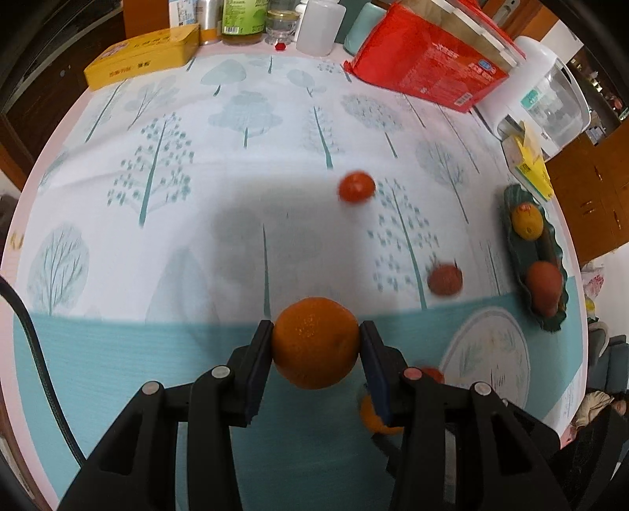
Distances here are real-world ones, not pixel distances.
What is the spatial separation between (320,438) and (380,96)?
15.97 inches

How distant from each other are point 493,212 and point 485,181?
59mm

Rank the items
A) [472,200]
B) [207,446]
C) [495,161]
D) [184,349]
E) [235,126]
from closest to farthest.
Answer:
[207,446]
[184,349]
[235,126]
[472,200]
[495,161]

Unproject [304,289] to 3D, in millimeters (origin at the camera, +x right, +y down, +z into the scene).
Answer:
(-6, 16, 170)

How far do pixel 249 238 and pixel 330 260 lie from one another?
0.06 m

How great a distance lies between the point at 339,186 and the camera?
7.52 inches

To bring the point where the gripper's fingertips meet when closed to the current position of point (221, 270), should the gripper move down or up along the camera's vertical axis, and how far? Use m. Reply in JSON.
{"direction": "up", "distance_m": 0.032}

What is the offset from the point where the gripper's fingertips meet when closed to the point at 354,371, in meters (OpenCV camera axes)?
(0.030, 0.041, 0.030)

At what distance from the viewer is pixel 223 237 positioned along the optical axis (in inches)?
6.58

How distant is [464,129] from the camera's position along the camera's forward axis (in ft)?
1.07

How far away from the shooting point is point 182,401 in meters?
0.06

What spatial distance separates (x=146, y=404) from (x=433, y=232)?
25.0 cm

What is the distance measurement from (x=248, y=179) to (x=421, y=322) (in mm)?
187

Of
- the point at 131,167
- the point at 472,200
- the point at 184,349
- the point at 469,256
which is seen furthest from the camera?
the point at 472,200

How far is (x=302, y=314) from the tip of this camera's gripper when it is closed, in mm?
30

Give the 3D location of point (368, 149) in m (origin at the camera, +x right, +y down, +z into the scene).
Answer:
(0.059, -0.125, 0.231)

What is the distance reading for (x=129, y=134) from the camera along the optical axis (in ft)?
0.56

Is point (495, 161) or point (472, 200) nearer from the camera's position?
point (472, 200)

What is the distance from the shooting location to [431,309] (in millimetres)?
192

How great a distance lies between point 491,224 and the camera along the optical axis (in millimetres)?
255

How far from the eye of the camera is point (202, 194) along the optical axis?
172mm

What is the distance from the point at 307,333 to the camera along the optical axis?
0.10 m

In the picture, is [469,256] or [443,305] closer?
[443,305]

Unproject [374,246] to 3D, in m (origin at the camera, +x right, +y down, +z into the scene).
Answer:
(0.050, -0.017, 0.195)

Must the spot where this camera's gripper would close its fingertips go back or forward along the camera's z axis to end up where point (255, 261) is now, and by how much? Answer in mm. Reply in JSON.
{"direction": "forward", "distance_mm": 37}

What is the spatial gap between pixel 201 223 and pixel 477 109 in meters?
0.63

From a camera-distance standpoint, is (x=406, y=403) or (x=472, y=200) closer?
(x=406, y=403)
